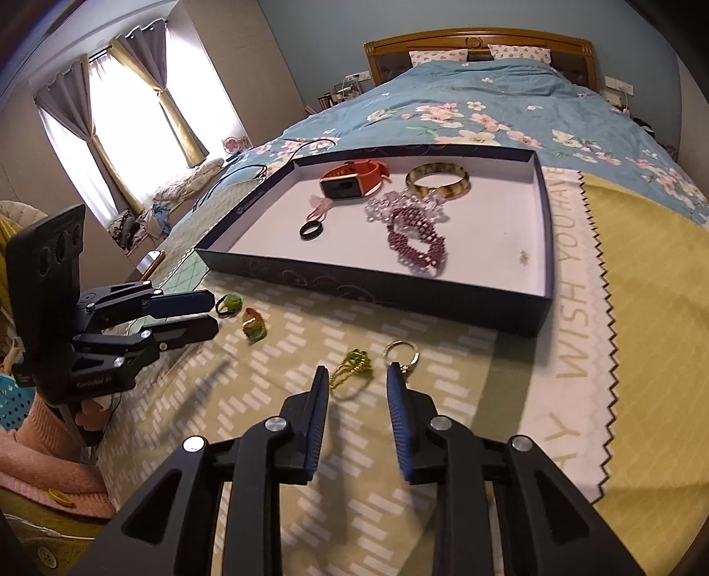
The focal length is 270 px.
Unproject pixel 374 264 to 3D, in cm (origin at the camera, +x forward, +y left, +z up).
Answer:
(18.7, -1.3, 2.9)

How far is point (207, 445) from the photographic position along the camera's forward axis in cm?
6.2

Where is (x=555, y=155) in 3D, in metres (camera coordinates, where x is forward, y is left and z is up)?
(0.361, -0.391, 0.296)

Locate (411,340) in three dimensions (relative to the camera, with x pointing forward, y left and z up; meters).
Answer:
(0.143, -0.030, -0.018)

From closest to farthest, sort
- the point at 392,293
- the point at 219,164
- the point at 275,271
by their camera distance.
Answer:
the point at 392,293 < the point at 275,271 < the point at 219,164

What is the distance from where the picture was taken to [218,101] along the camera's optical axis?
5.576ft

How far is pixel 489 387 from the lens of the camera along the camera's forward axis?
0.113m

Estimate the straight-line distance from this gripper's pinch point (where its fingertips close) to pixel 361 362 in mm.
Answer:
11

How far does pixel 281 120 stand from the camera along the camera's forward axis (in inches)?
85.32

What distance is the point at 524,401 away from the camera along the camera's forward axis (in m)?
0.102

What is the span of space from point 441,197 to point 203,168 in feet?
7.768

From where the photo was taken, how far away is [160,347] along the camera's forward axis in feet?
0.446

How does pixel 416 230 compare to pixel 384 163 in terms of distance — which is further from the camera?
pixel 384 163

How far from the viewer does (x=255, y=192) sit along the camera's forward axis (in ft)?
0.953

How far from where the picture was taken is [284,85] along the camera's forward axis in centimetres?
200.8

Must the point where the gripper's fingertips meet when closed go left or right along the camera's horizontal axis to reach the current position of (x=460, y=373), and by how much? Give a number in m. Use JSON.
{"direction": "right", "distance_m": 0.050}

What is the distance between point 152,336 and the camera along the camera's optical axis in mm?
132

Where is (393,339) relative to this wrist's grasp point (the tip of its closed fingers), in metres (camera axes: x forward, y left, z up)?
(0.017, -0.020, 0.019)

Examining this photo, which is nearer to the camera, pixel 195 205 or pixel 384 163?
pixel 384 163

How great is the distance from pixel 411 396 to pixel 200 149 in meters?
2.718

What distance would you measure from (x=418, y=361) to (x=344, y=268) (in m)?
0.063

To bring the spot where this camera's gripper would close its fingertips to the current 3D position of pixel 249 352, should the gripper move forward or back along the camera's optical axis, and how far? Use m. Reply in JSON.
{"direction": "forward", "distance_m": 0.042}

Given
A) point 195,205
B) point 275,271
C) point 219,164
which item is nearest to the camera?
point 275,271

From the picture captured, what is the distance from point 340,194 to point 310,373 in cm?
18.2

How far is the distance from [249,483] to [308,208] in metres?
0.265

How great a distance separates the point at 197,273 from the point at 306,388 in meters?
0.217

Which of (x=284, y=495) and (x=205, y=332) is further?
(x=205, y=332)
